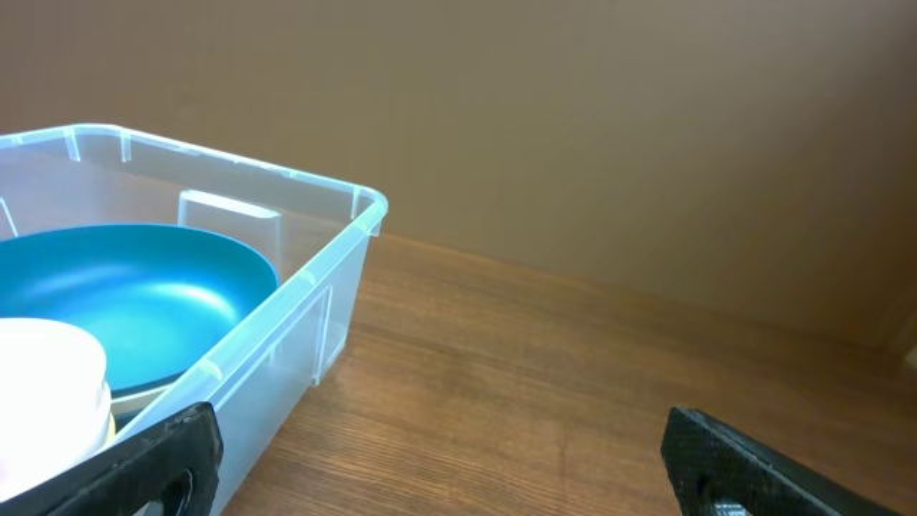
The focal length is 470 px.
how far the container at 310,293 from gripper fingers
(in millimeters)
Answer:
168 mm
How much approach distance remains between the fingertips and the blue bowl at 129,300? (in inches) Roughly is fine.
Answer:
9 in
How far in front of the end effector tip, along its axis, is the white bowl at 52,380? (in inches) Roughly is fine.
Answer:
2 in
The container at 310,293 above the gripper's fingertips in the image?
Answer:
yes
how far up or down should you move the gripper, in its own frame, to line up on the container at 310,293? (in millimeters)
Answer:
down: 48 mm
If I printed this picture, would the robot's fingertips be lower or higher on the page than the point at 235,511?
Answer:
higher
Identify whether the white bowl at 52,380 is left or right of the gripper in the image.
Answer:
left
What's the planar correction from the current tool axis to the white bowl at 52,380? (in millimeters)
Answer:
left: 138 mm and down: 33 mm
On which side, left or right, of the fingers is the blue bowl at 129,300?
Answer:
left
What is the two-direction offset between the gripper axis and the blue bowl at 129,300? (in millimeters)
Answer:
left: 255 mm and down: 109 mm
